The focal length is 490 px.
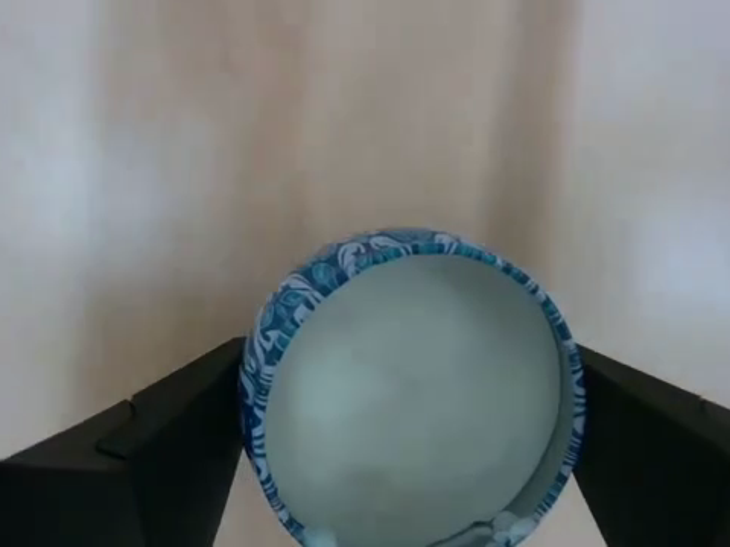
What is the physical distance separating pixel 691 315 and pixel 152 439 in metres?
0.136

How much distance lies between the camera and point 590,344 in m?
0.130

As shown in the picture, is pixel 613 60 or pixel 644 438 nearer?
pixel 644 438

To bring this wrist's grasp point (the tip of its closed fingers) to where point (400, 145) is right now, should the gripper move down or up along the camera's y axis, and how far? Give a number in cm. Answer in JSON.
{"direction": "up", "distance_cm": 5.1}

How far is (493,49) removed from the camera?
0.122 m

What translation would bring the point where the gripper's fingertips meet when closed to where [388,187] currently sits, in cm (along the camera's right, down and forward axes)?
(-0.2, -4.1, 1.1)

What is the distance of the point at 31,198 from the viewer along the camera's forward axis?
0.355 ft

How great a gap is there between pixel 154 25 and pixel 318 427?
0.095m

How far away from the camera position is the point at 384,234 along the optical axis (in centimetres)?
8.3

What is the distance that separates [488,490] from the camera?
0.094 meters

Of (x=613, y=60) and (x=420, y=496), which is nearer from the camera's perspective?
(x=420, y=496)

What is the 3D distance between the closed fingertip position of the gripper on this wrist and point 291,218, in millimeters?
43

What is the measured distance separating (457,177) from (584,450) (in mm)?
67

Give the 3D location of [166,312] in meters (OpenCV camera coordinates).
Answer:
(-0.047, 0.009, 0.115)

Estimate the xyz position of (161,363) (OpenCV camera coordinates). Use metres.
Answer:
(-0.048, 0.022, 0.116)

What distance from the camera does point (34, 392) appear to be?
112mm

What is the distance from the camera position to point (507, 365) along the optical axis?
91 mm

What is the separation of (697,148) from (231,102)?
11.9cm

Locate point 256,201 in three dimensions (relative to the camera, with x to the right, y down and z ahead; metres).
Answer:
(-0.026, -0.017, 0.116)

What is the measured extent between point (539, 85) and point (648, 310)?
2.59 inches

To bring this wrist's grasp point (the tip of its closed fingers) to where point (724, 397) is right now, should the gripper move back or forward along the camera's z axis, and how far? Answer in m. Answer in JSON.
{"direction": "forward", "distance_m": 0.026}

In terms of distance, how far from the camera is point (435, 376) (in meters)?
0.091

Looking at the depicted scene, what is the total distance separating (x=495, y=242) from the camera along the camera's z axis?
0.125 m

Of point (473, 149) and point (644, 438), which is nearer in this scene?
point (644, 438)

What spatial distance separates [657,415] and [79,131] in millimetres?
124
